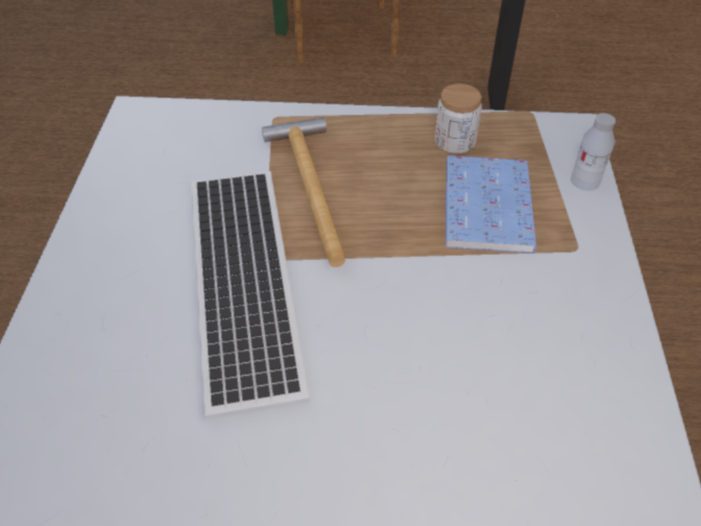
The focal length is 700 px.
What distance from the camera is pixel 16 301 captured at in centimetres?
202.9

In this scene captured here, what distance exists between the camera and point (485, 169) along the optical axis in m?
1.158

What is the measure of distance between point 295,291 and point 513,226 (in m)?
0.347

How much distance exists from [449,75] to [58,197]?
1.507 m

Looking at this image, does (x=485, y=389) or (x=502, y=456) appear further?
(x=485, y=389)

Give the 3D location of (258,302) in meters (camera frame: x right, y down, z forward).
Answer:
(-0.128, 0.054, 0.979)

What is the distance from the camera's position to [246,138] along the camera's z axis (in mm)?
1241

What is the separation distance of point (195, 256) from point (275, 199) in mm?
171

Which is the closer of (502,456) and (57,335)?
(502,456)

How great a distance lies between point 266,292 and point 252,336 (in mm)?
75

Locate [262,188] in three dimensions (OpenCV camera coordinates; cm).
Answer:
(-14.1, -11.9, 113.0)

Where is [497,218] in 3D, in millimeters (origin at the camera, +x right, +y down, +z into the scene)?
(226, -68, 1083)

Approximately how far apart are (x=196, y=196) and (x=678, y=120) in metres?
2.099

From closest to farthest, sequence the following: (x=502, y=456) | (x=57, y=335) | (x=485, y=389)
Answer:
(x=502, y=456) → (x=485, y=389) → (x=57, y=335)

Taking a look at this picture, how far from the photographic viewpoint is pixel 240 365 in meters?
0.908

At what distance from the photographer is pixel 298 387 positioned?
0.886m

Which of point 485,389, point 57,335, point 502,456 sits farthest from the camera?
point 57,335

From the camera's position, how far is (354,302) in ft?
3.274

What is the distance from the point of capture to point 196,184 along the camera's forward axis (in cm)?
113.6

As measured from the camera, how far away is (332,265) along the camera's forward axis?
40.72 inches

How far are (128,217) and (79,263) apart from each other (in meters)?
0.109

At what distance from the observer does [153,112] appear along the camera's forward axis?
50.81 inches
